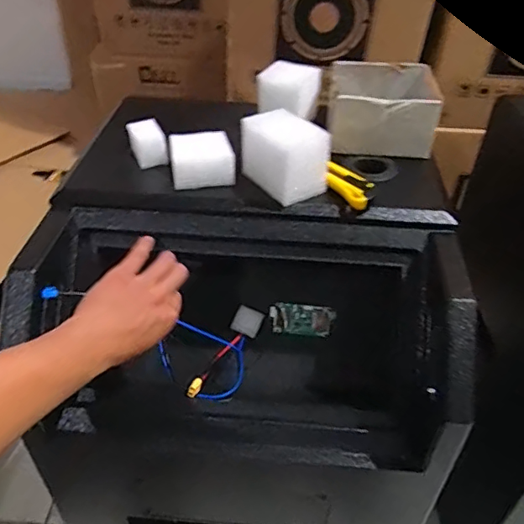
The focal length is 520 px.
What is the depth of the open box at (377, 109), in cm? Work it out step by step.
Opposite edges: (327, 105), (443, 105)
True size ≈ 15.1 cm
Size in pixels = 443 - 327 = 116 px
Depth = focal length * true size / size in pixels = 520 * 15.1 / 116 = 67.7 cm
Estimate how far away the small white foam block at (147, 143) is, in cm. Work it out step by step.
Opposite edges: (142, 120), (154, 167)
True size ≈ 6.0 cm
Size in pixels = sqrt((154 - 142)^2 + (167 - 120)^2) = 49 px
Depth = focal length * true size / size in pixels = 520 * 6.0 / 49 = 63.7 cm
